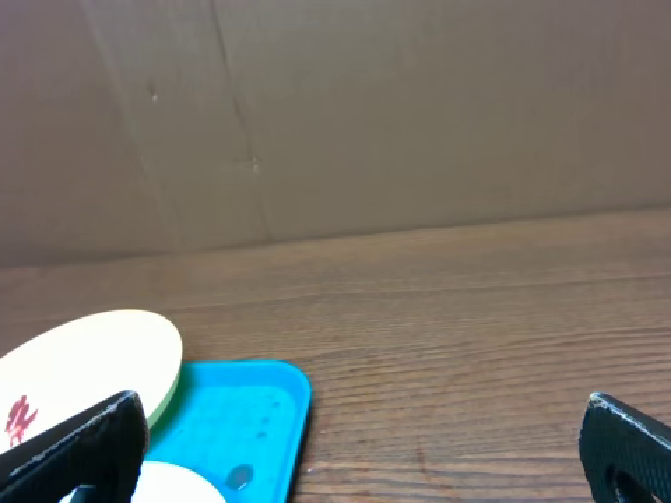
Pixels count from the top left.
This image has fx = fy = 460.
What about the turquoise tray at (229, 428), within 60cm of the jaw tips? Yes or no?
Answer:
Yes
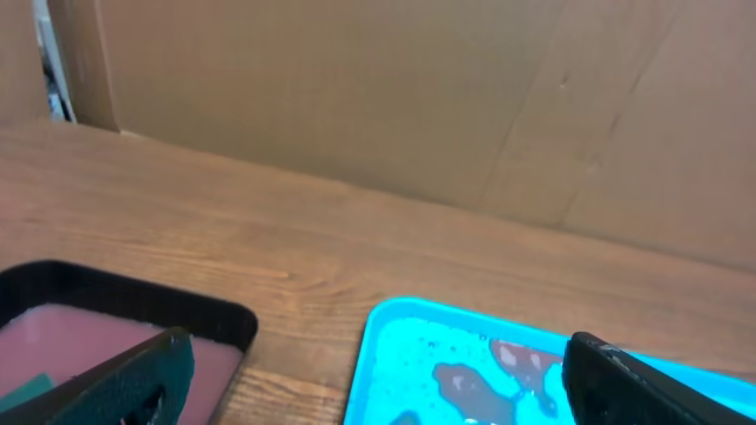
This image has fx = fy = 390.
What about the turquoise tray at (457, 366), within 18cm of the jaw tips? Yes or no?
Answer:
No
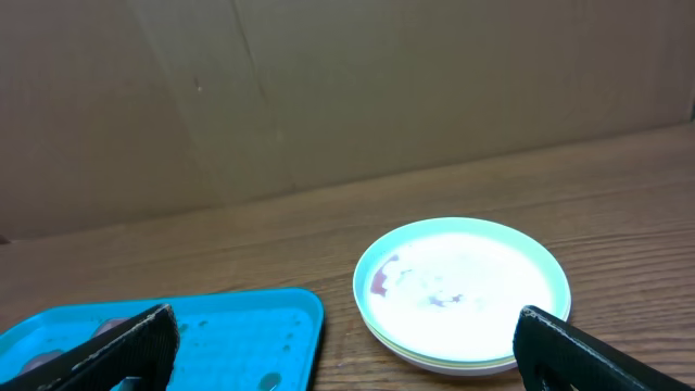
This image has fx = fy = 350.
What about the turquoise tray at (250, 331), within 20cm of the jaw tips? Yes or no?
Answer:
No
